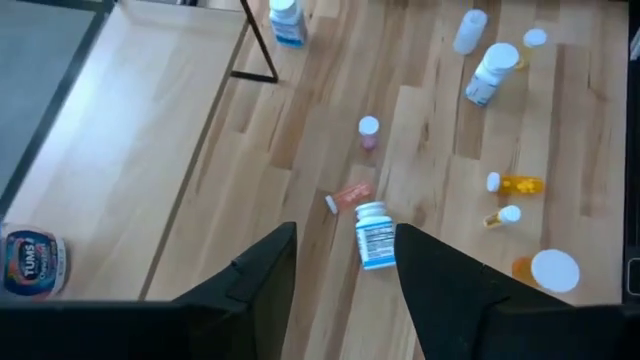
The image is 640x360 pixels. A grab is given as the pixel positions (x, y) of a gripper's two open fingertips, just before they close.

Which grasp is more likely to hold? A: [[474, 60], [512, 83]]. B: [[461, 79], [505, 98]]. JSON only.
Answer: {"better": "A", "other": "slips"}

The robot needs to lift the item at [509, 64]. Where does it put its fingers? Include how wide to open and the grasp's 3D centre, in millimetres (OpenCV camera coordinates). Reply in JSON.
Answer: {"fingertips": [[472, 62], [515, 81]], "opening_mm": 61, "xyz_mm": [234, -151, 438]}

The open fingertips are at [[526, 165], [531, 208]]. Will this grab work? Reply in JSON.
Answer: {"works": true}

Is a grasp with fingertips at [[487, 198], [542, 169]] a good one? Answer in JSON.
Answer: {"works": false, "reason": "blocked"}

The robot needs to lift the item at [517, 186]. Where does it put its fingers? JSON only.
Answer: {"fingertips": [[513, 168], [517, 200]]}

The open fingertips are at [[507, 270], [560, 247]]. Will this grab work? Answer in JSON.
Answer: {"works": true}

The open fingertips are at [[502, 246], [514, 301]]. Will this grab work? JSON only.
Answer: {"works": false, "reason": "slips"}

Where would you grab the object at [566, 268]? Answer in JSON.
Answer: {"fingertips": [[535, 244], [548, 300]]}

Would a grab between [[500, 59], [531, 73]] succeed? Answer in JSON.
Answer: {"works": false, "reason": "slips"}

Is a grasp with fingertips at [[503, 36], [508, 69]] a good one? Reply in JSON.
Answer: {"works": false, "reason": "slips"}

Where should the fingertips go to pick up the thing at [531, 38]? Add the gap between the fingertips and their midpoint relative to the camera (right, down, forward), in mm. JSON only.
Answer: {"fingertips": [[510, 45], [541, 59]], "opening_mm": 46, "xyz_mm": [295, -189, 464]}

